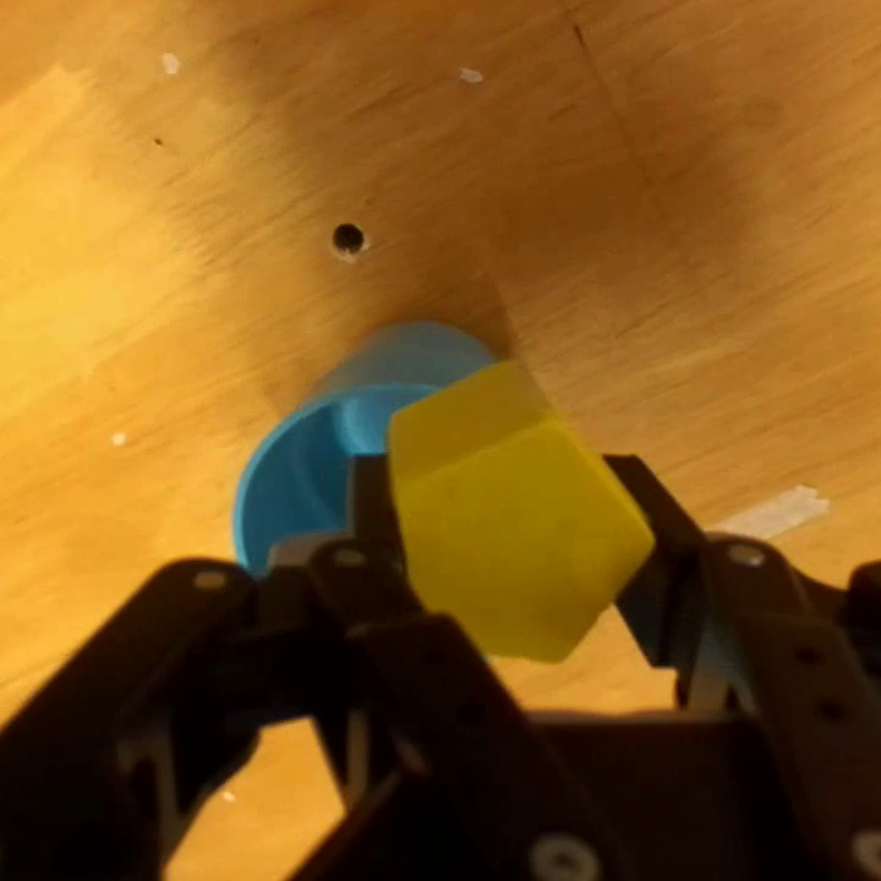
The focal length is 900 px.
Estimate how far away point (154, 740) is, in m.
0.10
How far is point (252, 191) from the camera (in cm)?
27.5
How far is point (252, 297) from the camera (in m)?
0.29
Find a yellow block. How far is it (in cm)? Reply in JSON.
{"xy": [524, 524], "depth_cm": 13.9}
